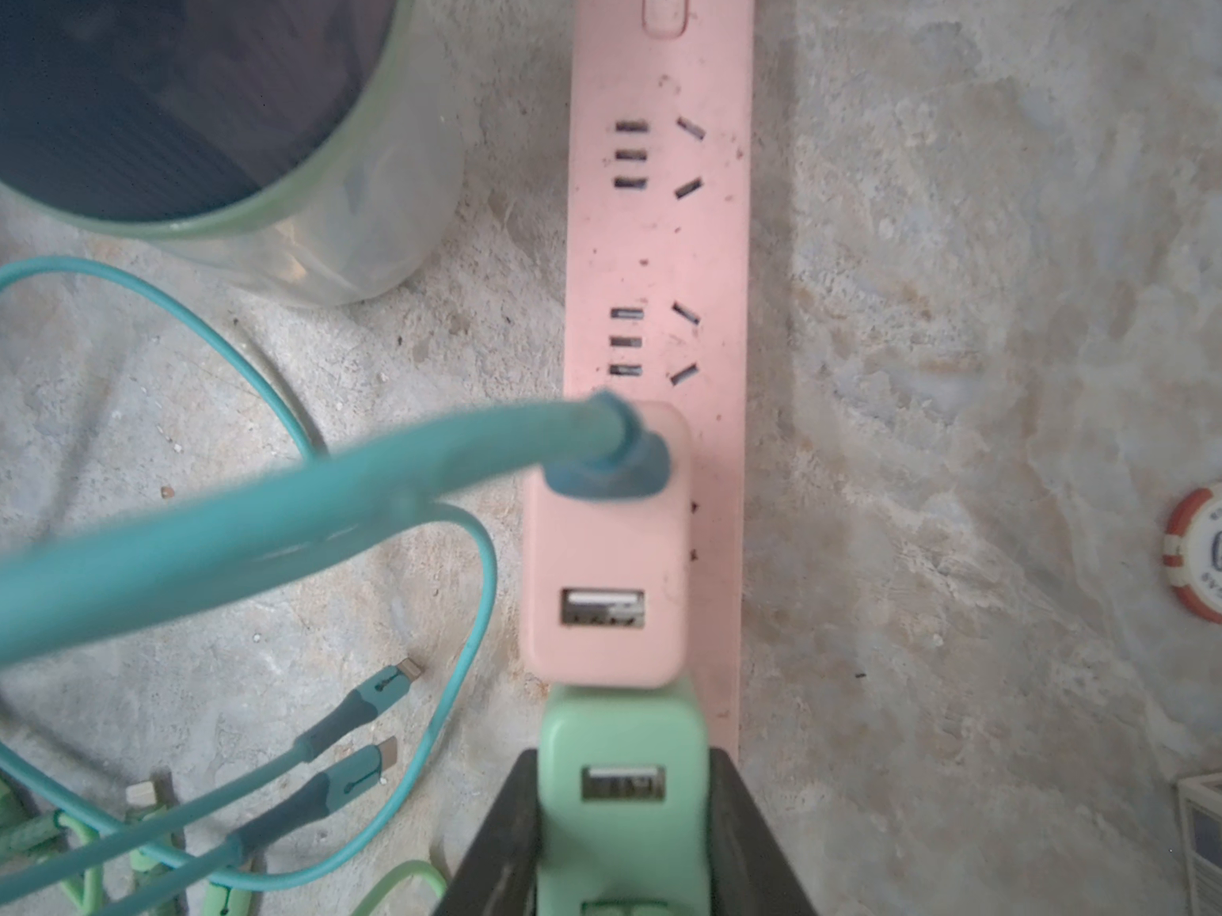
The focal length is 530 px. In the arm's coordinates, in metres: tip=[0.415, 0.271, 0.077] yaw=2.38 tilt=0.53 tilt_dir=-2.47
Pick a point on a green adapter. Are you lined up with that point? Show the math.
Green adapter: pixel (624, 746)
Where the gripper would land: (622, 774)
Offset right in the picture ≈ -0.001 m
Offset up in the picture ≈ 0.011 m
Picture right, in the arm's axes = (cos(yaw), sin(yaw)) = (cos(2.38), sin(2.38)) = (-0.724, 0.690)
Picture up, in the arm's axes = (-sin(yaw), cos(yaw)) = (-0.690, -0.724)
Move = offset right · picture right + offset up · picture up = -0.001 · (-0.724, 0.690) + 0.011 · (-0.690, -0.724) = (-0.007, -0.009) m
Goal = tip + move = (0.415, 0.271) + (-0.007, -0.009) = (0.408, 0.262) m
Distance to move = √((-0.007)² + (-0.009)²) = 0.011 m
Lined up (within 0.02 m)? 0.011 < 0.02, so yes
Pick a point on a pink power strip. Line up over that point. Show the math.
Pink power strip: pixel (656, 300)
Where the gripper would land: (622, 774)
Offset right in the picture ≈ 0.011 m
Offset up in the picture ≈ 0.092 m
Picture right, in the arm's axes = (cos(yaw), sin(yaw)) = (cos(2.38), sin(2.38)) = (-0.724, 0.690)
Picture up, in the arm's axes = (-sin(yaw), cos(yaw)) = (-0.690, -0.724)
Move = offset right · picture right + offset up · picture up = 0.011 · (-0.724, 0.690) + 0.092 · (-0.690, -0.724) = (-0.071, -0.059) m
Goal = tip + move = (0.415, 0.271) + (-0.071, -0.059) = (0.344, 0.212) m
Distance to move = √((-0.071)² + (-0.059)²) = 0.092 m
Lined up already (within 0.02 m)? 0.092 ≥ 0.02, so no
